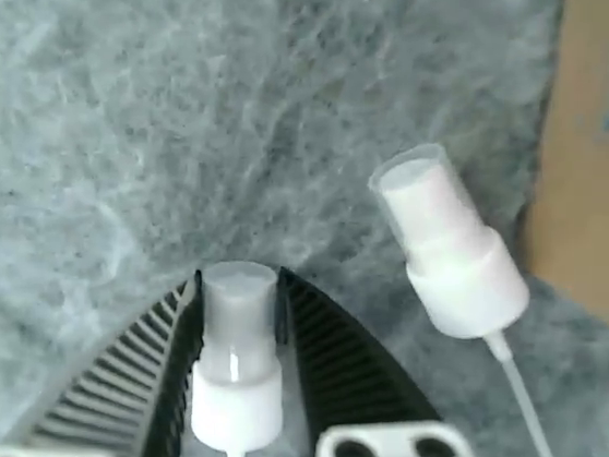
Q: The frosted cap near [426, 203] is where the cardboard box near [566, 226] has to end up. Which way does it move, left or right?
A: left
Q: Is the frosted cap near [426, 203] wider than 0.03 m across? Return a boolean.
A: False
